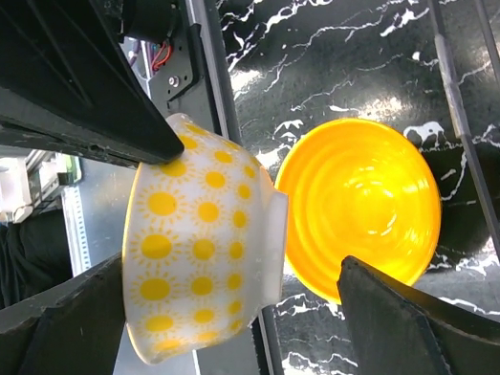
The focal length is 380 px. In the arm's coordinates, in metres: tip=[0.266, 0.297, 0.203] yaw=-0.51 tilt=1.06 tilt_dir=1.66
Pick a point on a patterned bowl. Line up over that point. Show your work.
Patterned bowl: at (203, 253)
Where the gripper would land: (233, 265)
Offset right in the picture ≈ -0.003 m
Offset up in the picture ≈ 0.007 m
Picture right, in the arm's axes = (cos(yaw), sin(yaw)) = (cos(-0.51), sin(-0.51)) = (0.873, -0.488)
Picture up, in the arm's axes = (-sin(yaw), cos(yaw)) = (0.488, 0.873)
Move = offset right · picture right + offset up · picture up = -0.003 · (0.873, -0.488) + 0.007 · (0.488, 0.873) = (0.001, 0.008) m
Goal = tip + move = (0.266, 0.297) + (0.001, 0.008) = (0.267, 0.305) m
Distance to move = √(0.001² + 0.008²) = 0.008 m
Lined up before moving (within 0.02 m)? 0.008 < 0.02, so yes
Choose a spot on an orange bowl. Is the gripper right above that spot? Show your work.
Orange bowl: at (360, 187)
Where the gripper would land: (233, 265)
Offset right in the picture ≈ -0.035 m, ignoring height (the point only appears right of the landing spot because of the viewpoint)
Offset up in the picture ≈ 0.031 m
Picture right, in the arm's axes = (cos(yaw), sin(yaw)) = (cos(-0.51), sin(-0.51)) = (0.873, -0.488)
Picture up, in the arm's axes = (-sin(yaw), cos(yaw)) = (0.488, 0.873)
Move = offset right · picture right + offset up · picture up = -0.035 · (0.873, -0.488) + 0.031 · (0.488, 0.873) = (-0.015, 0.044) m
Goal = tip + move = (0.266, 0.297) + (-0.015, 0.044) = (0.251, 0.341) m
Distance to move = √((-0.015)² + 0.044²) = 0.046 m
Lined up (within 0.02 m)? 0.046 ≥ 0.02, so no
